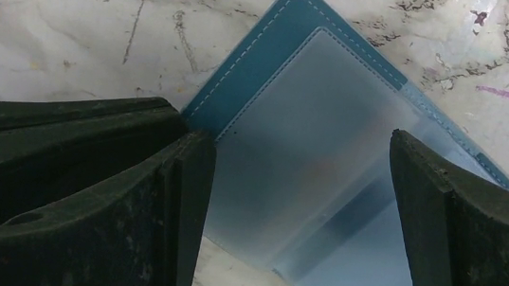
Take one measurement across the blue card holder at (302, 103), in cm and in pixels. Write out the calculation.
True span ≈ 9.9 cm
Edge pixels: (251, 263), (410, 83)
Apparent span = √((410 − 251)² + (263 − 83)²) = 240 px
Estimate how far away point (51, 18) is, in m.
0.176
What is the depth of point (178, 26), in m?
0.170
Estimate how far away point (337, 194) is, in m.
0.164
